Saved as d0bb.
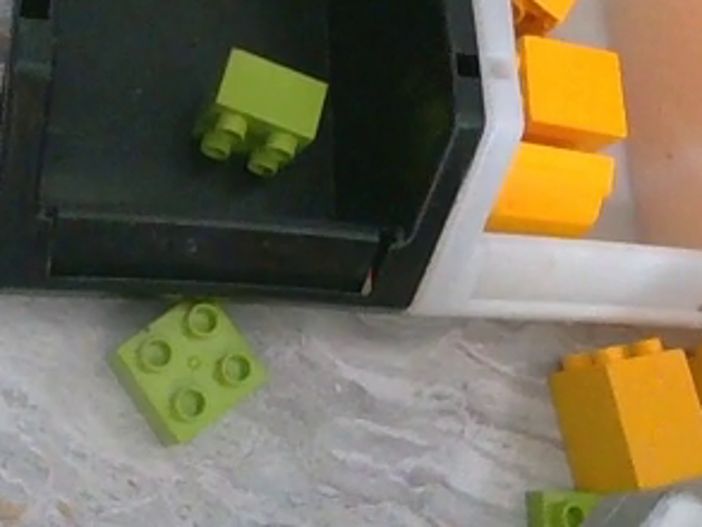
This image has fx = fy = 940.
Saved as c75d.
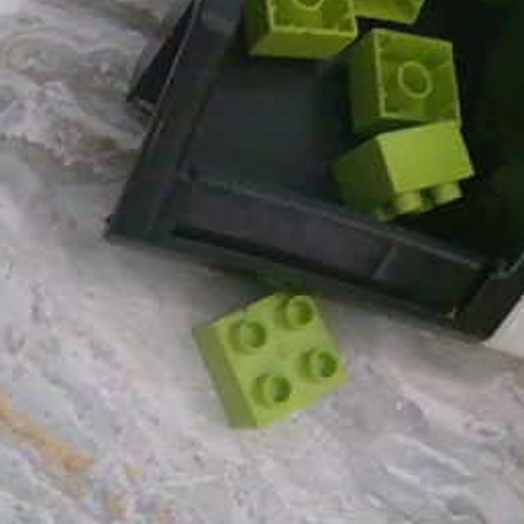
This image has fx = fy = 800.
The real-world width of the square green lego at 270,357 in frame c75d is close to 0.035 meters.
